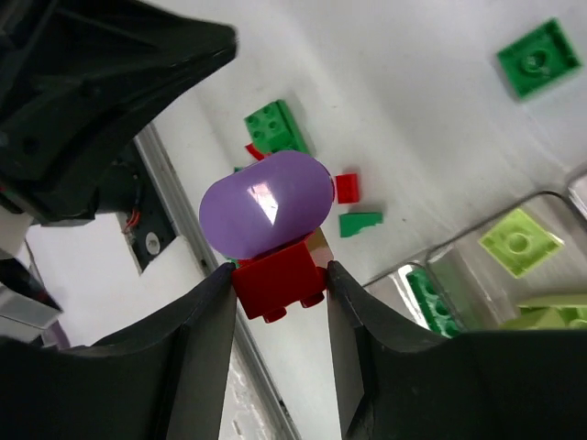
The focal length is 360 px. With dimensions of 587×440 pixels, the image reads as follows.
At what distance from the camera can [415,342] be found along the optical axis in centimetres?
6.9

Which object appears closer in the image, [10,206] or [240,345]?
[10,206]

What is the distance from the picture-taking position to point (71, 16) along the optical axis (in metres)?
0.161

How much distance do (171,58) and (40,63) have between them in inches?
2.11

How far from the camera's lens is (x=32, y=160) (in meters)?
0.139

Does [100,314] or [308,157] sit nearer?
[308,157]

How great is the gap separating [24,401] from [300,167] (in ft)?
0.431

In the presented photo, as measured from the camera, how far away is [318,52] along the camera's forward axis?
0.307 metres

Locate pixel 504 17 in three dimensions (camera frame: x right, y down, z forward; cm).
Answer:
(13.2, -12.9, 22.6)

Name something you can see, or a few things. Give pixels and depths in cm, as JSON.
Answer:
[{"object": "red-and-purple lego", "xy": [278, 291], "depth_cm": 13.7}]

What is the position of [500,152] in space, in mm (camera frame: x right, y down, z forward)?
(135, -46, 237)

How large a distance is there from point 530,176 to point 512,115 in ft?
0.135

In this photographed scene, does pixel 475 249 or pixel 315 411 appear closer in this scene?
pixel 475 249

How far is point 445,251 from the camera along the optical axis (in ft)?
0.871

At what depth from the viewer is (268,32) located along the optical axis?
13.17 inches

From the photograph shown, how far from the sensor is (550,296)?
0.222 metres

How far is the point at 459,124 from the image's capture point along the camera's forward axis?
0.818 ft

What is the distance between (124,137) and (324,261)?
0.116 m
